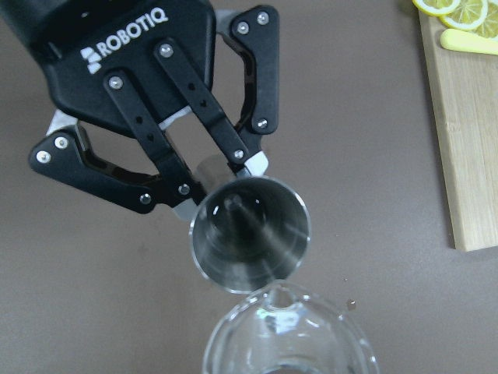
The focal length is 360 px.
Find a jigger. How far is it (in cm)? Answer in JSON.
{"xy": [250, 227], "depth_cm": 17.2}
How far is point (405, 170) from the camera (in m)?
0.418
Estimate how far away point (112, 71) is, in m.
0.151
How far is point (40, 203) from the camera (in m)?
0.365
